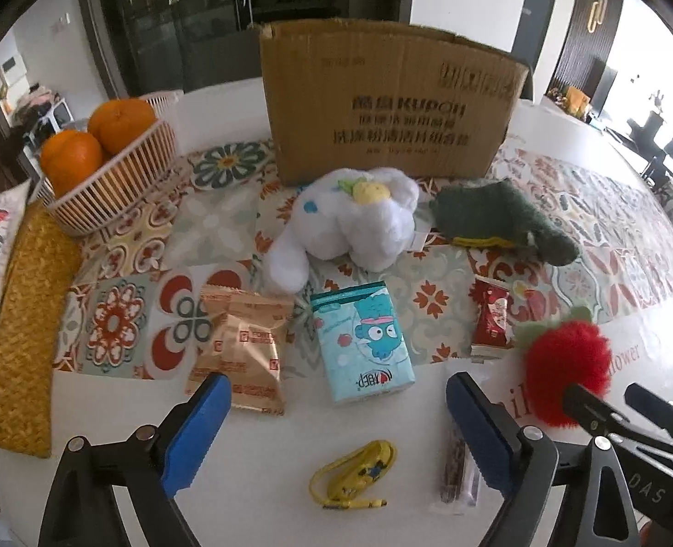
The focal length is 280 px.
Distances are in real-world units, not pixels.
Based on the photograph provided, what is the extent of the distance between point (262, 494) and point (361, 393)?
0.096 metres

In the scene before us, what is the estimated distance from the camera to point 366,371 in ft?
0.504

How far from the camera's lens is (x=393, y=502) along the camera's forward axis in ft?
0.431

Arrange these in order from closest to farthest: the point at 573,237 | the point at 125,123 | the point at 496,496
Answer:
the point at 496,496
the point at 125,123
the point at 573,237

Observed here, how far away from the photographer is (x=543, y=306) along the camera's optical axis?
0.673 ft

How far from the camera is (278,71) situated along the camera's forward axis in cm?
16.4

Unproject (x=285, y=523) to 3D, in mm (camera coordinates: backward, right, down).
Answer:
(-123, -33, 155)

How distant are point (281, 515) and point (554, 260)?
289mm

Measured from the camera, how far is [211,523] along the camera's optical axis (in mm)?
118

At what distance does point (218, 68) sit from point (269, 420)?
0.655 meters

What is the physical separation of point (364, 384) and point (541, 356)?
125 millimetres

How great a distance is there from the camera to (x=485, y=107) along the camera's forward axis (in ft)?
0.659

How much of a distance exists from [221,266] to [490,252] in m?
0.241

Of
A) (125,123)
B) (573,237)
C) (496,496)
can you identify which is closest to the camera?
(496,496)

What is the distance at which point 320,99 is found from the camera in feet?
0.624

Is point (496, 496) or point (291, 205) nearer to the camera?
point (496, 496)

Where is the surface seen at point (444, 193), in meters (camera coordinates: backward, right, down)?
(-0.250, 0.103, -0.078)

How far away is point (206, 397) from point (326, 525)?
125 millimetres

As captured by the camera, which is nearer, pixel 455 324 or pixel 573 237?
pixel 455 324

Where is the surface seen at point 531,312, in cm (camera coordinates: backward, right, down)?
(-20.2, 17.0, 3.0)

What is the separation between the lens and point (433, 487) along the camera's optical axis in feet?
0.444

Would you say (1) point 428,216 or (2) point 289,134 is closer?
(2) point 289,134

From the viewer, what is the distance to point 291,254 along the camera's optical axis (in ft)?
0.645
